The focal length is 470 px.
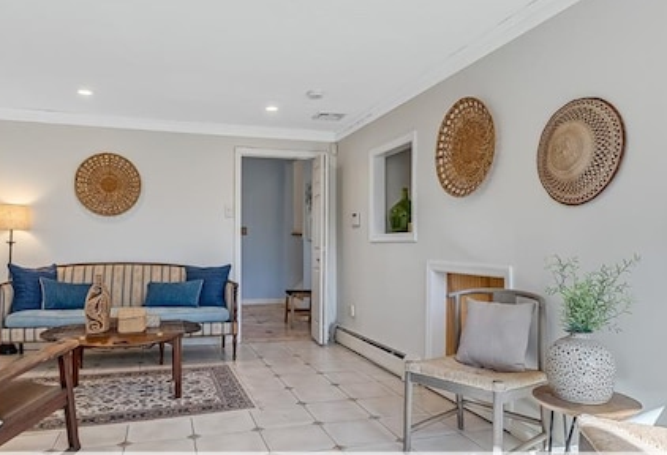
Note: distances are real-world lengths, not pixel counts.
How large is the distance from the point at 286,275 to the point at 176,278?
11.7 feet

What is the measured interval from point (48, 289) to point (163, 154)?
5.83ft

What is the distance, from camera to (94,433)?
253cm

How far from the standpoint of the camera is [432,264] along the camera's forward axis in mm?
3514

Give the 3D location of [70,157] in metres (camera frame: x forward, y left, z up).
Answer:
(4.51, 2.67, 0.71)

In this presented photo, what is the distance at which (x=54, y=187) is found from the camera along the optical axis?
4.47 m

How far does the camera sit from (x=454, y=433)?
9.01ft

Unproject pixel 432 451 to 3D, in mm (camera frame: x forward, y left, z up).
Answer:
(2508, -514, -1188)

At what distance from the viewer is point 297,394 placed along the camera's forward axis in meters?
3.33

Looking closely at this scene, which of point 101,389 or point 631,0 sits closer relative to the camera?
point 631,0

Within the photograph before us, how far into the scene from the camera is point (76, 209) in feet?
14.9

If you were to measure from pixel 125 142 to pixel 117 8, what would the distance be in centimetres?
251

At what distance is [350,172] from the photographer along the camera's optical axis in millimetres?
5015

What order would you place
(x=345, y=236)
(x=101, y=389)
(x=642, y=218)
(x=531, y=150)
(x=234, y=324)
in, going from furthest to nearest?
(x=345, y=236) → (x=234, y=324) → (x=101, y=389) → (x=531, y=150) → (x=642, y=218)

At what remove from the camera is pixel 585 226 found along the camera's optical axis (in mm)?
2336

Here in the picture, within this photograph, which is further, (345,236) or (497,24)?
(345,236)

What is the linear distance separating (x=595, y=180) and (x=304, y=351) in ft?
10.5

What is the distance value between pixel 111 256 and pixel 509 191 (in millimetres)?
3833

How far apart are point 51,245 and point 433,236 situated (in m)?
3.69

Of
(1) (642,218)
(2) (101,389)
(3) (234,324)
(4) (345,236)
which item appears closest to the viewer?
(1) (642,218)

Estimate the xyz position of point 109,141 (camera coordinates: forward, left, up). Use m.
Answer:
(4.66, 2.33, 0.89)

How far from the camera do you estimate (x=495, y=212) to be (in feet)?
9.60

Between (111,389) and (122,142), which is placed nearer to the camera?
(111,389)
